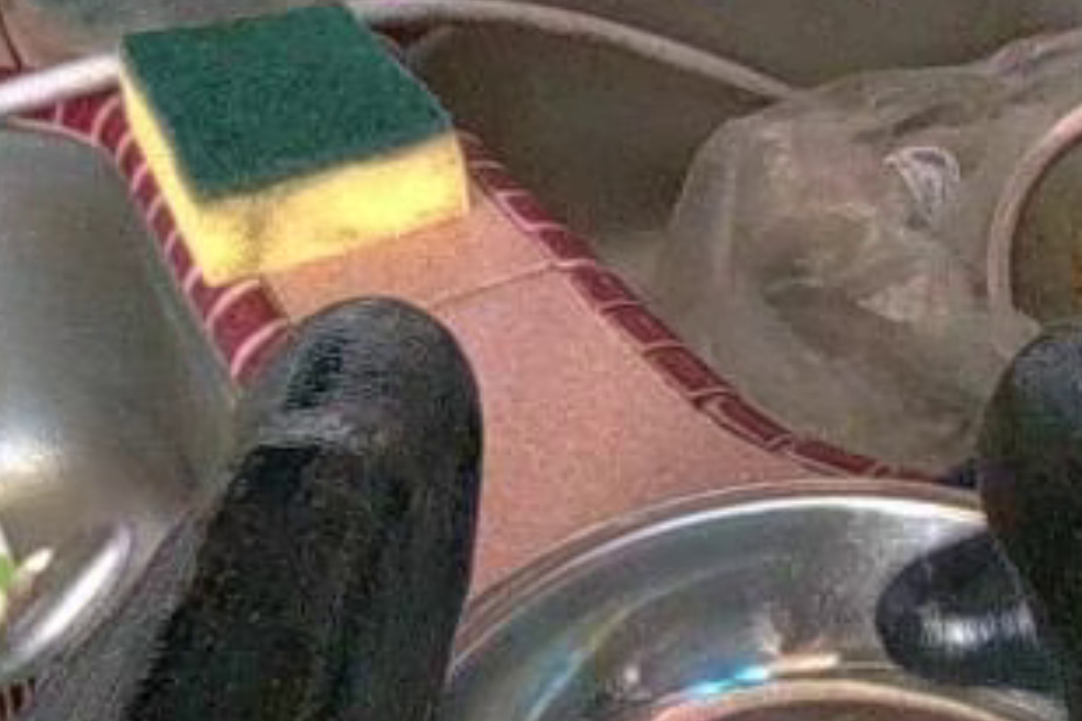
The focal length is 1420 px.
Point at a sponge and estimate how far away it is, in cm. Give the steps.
Position in the image: (292, 145)
Edges: (151, 169), (422, 86)
Size in the image = sqrt((422 - 151)^2 + (169 - 86)^2) = 283 px
True size ≈ 7.1 cm
Distance = focal length * true size / size in the image = 1420 * 7.1 / 283 = 35.6 cm
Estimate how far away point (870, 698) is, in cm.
22.5
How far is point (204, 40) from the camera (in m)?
0.388
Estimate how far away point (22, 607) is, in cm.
44.7
